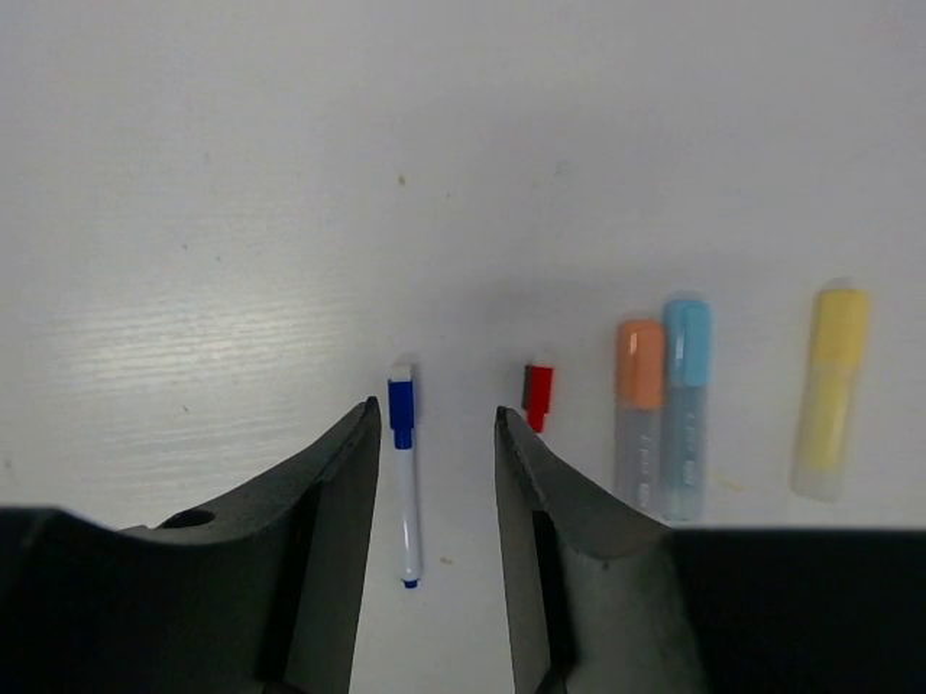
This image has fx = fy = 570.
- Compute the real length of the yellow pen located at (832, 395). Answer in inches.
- About 4.7 inches.
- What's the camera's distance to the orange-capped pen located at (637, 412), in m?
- About 0.295 meters.
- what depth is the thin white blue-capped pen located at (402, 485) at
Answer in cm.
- About 28.6 centimeters.
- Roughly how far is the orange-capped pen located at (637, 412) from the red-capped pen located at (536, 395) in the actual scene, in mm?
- About 56 millimeters.
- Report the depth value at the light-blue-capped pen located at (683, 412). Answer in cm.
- About 30.0 centimeters.
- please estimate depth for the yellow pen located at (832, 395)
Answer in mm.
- About 311 millimeters.
